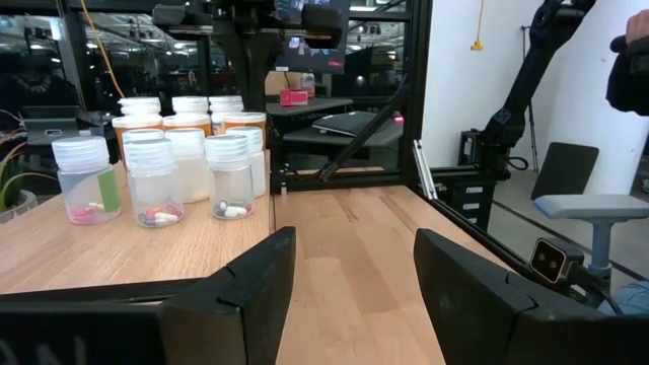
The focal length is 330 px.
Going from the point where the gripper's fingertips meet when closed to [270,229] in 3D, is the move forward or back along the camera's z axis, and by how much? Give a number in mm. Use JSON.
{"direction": "forward", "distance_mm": 121}

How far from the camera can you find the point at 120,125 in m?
0.32

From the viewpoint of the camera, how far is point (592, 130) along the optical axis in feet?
7.57

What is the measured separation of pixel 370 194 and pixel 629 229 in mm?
2634

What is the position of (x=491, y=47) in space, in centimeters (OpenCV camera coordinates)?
(134.9, -114.1, 267.9)

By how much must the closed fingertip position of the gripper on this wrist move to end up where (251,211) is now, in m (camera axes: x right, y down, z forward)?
(-0.069, 0.001, 0.146)

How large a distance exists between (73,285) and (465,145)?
10.085ft

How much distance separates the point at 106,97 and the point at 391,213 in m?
2.68

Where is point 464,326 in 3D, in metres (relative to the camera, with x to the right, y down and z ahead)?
(0.032, 0.033, 0.076)

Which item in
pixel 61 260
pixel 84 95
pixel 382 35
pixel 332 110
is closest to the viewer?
pixel 61 260

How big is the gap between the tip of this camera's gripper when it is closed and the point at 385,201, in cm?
60.2

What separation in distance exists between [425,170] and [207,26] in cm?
54.9

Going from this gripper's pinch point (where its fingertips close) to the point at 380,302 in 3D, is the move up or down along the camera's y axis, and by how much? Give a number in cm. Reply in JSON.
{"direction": "down", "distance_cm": 11.6}

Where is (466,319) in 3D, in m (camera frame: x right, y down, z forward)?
(0.032, 0.031, 0.075)

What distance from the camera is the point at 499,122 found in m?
0.77

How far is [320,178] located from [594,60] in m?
2.56

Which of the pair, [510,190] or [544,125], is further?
[510,190]

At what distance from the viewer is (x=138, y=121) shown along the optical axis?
0.32 metres

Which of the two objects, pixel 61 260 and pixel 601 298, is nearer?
pixel 61 260

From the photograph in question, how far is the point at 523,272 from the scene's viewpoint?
0.44 meters

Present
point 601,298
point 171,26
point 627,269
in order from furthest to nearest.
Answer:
point 627,269
point 601,298
point 171,26

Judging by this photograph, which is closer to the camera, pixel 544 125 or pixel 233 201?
pixel 233 201

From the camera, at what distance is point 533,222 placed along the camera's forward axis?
239.7 centimetres

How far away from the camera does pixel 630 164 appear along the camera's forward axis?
2111 mm

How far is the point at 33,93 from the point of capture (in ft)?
6.91

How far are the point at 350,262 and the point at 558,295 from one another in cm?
41.5

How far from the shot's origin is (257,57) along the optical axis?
0.34m
